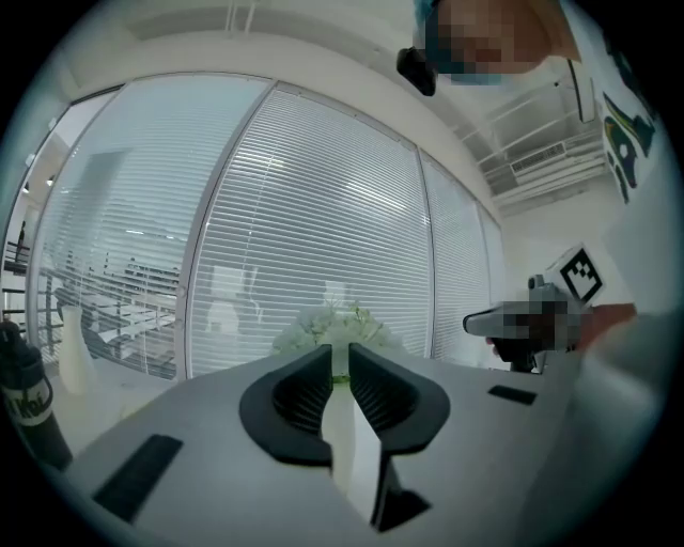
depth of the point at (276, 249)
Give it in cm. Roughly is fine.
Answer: 51 cm
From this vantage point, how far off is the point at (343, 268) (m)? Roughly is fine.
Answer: 0.61 m
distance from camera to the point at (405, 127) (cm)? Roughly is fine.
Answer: 99 cm
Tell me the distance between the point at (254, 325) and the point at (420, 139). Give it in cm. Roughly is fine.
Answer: 170 cm
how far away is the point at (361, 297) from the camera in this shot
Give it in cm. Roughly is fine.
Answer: 62 cm
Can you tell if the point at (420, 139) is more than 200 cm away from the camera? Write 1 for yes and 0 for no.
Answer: 0
